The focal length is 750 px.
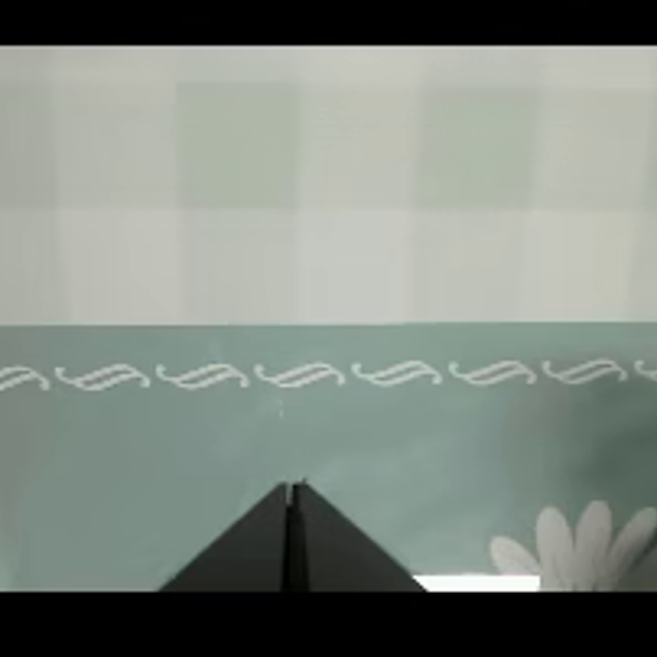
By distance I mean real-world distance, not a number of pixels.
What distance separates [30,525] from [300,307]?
0.127 m

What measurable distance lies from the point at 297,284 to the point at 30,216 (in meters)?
0.089

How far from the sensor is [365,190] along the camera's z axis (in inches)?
9.74

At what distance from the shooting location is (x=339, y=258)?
0.252 m

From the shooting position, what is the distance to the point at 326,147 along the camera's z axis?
9.53 inches

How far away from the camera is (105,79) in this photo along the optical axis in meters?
0.227

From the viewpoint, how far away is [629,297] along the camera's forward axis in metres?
0.271

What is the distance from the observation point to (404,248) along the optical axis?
10.02 inches

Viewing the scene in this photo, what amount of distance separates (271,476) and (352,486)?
3.1cm

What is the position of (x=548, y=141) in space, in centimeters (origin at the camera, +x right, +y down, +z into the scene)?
(7.2, -6.1, 25.2)

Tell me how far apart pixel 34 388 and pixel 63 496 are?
4.2 centimetres

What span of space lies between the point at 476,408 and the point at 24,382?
16.0cm

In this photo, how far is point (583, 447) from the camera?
28.6 cm

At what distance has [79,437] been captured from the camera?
257mm

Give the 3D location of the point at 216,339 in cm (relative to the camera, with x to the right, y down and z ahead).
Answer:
(-3.9, 0.4, 25.4)

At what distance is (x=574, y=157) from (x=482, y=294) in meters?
0.053

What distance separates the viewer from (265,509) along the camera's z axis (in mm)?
173

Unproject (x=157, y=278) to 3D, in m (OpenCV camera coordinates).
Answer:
(-0.057, -0.017, 0.245)
